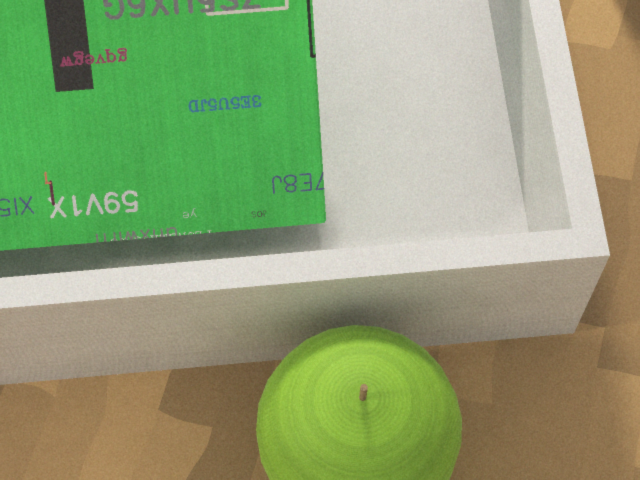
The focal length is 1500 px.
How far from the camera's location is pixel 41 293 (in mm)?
517

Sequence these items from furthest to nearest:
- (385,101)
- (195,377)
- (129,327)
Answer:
(385,101) > (195,377) > (129,327)

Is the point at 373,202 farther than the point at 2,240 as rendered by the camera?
Yes

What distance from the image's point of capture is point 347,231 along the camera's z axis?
23.94 inches

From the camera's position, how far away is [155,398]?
0.580 metres

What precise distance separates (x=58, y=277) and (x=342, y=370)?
0.339ft

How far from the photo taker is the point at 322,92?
63.5 cm

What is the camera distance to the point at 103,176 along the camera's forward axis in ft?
1.798

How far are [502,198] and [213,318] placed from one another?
0.467 ft

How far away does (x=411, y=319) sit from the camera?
563 millimetres

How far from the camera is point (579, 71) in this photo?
64.5cm

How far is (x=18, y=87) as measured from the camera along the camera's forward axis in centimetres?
53.4

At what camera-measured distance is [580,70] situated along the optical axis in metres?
0.645

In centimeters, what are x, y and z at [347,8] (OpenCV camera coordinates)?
(1.2, -10.1, 65.3)

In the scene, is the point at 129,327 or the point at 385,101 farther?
the point at 385,101

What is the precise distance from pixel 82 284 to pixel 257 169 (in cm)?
7.9

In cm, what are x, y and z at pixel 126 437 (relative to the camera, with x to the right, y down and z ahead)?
(-7.4, 7.5, 57.3)

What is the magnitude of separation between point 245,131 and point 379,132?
9.6 centimetres

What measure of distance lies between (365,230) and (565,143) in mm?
100

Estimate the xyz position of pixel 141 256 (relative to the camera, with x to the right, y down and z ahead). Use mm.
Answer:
(-72, 7, 602)

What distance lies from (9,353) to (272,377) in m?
0.099

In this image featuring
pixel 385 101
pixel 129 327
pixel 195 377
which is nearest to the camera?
pixel 129 327
